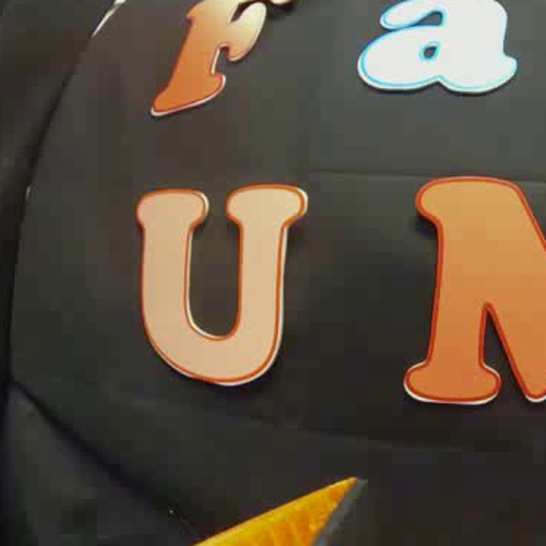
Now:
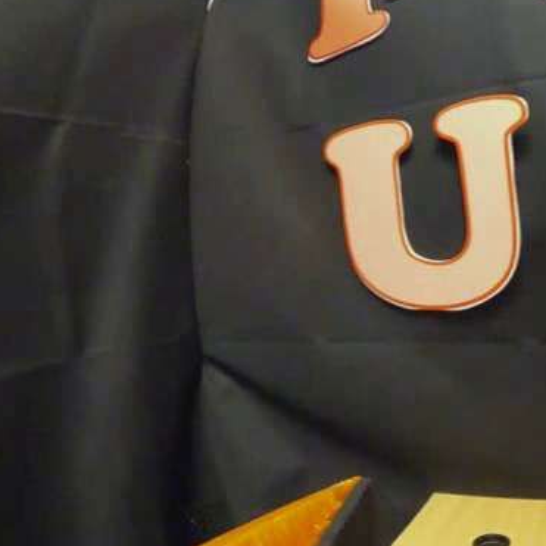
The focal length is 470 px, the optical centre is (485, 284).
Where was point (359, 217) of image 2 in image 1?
[153, 279]
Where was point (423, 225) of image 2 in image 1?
[203, 299]
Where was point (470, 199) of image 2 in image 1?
[243, 283]
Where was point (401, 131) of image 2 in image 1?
[199, 204]
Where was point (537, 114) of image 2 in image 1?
[317, 208]
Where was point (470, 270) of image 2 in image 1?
[237, 349]
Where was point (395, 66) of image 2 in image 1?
[215, 134]
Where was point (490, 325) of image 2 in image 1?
[254, 404]
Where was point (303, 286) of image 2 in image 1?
[100, 335]
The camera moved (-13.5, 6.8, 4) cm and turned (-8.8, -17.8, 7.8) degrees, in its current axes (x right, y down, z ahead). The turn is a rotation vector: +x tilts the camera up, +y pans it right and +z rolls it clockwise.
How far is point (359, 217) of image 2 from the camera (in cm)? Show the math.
Match in image 1: (153, 279)
Lens distortion: too large to triangulate
Depth ≈ 76.3 cm
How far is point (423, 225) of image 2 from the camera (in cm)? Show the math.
Match in image 1: (203, 299)
Lens distortion: too large to triangulate
Depth ≈ 73.5 cm
